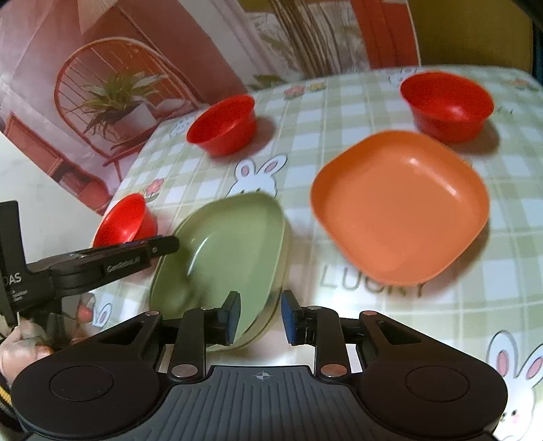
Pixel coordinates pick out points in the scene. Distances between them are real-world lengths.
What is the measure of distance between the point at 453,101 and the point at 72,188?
119.4 cm

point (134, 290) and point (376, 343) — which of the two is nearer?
point (376, 343)

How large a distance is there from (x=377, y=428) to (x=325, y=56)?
0.56 meters

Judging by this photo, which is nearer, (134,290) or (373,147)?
(373,147)

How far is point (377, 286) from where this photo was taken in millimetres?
190

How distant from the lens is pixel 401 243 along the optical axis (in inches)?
7.77

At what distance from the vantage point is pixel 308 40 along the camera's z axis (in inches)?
15.09

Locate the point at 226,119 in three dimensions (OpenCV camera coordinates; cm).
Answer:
(-5.3, -19.6, 39.2)

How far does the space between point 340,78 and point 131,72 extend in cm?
47.6

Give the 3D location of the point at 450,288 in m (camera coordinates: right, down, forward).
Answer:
(0.154, 0.042, 0.158)

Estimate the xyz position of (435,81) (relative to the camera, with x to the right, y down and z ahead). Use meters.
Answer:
(0.226, -0.197, 0.220)

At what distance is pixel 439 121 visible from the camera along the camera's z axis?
7.35 inches

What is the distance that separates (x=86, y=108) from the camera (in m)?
0.54

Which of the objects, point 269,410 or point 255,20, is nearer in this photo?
point 269,410

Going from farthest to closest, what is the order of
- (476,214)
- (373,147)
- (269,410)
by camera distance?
(373,147) → (476,214) → (269,410)

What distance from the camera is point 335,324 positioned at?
0.264ft

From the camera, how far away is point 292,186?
11.28 inches

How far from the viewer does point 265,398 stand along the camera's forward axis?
0.156 feet

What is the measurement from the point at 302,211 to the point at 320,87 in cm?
27.3

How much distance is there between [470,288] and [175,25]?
618mm

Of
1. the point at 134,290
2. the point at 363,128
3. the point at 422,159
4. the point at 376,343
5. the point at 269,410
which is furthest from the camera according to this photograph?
the point at 134,290

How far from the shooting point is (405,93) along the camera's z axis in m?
0.23

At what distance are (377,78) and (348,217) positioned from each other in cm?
29.8
